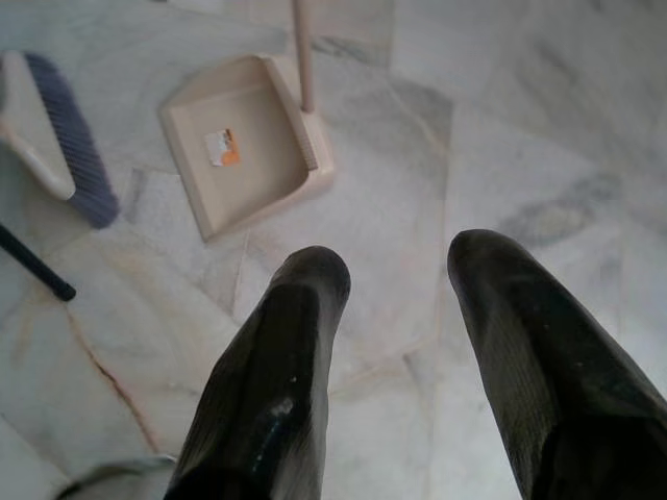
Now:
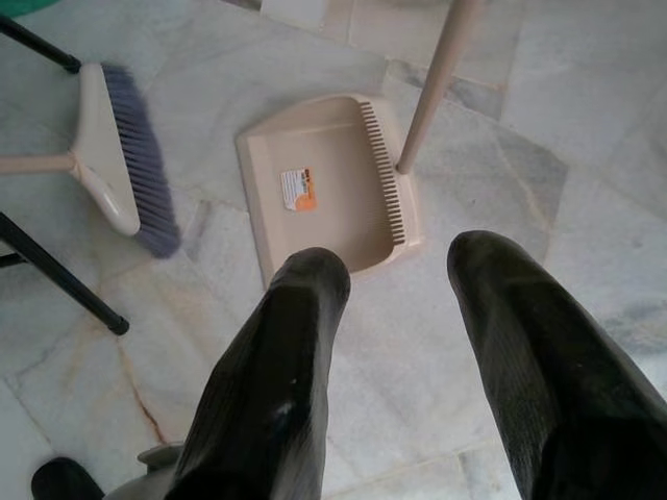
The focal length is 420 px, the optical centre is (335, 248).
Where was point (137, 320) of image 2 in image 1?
[83, 285]
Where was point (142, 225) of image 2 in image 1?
[78, 189]
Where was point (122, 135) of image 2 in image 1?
[50, 113]
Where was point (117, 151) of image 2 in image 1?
[46, 124]
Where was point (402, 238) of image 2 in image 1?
[316, 164]
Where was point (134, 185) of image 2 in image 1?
[67, 156]
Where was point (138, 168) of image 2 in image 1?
[68, 141]
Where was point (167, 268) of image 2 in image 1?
[108, 234]
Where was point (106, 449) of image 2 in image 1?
[67, 412]
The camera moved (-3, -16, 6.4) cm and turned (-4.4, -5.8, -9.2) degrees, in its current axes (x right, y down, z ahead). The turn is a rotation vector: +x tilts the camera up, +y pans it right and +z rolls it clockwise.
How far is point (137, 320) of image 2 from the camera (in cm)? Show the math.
Match in image 1: (83, 285)
Lens distortion: small
Corrected for the turn = (83, 285) rotated by (4.4, 5.8, 9.2) degrees = (138, 216)
Parallax in y = 216 − 320 = -104 px
Pixels from centre = 216 − 248 = -32 px
Depth = (focal length × move down − pixels from centre × move ahead) / parallax = (420 × (-16) − (-32) × 6.4) / (-104) = (-6720 − (-204.8)) / (-104) = -6515.2 / (-104) = 62.6 cm
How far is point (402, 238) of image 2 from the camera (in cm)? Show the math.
Match in image 1: (316, 164)
Lens distortion: small
Corrected for the turn = (316, 164) rotated by (4.4, 5.8, 9.2) degrees = (375, 131)
Parallax in y = 131 − 238 = -107 px
Pixels from centre = 131 − 248 = -117 px
Depth = (focal length × move down − pixels from centre × move ahead) / parallax = (420 × (-16) − (-117) × 6.4) / (-107) = (-6720 − (-748.8)) / (-107) = -5971.2 / (-107) = 55.8 cm
